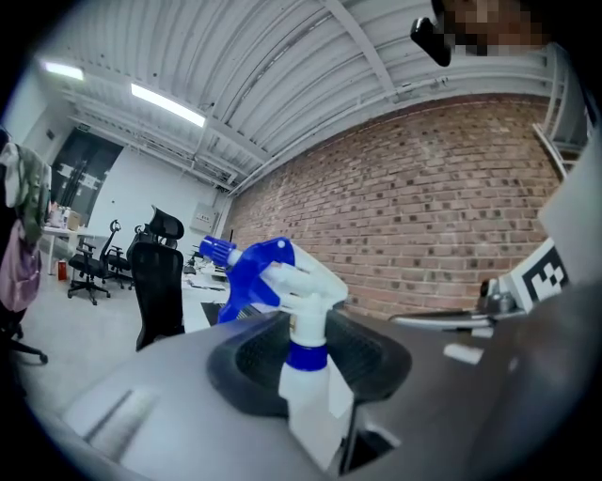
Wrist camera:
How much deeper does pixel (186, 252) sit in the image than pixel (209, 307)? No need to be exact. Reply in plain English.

It's 179 cm farther away.

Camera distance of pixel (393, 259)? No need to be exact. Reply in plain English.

65 cm from the camera.

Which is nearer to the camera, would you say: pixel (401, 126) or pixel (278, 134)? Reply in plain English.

pixel (401, 126)

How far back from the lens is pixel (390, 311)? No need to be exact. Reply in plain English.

Looks like 58 cm.

